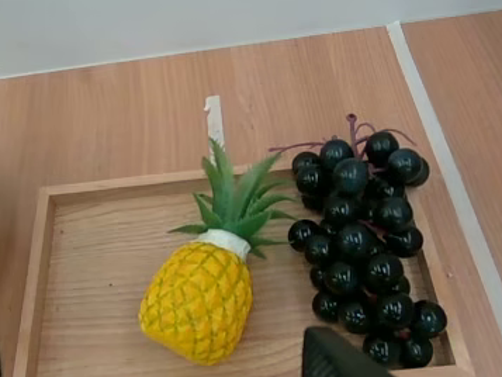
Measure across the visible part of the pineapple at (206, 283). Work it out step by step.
Real size ~ 12.4 cm
Opposite edges: (177, 352), (259, 162)
Apparent size = sqrt((259 - 177)**2 + (352 - 162)**2) = 207 px
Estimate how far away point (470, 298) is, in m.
0.339
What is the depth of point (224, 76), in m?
0.469
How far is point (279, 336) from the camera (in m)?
0.332
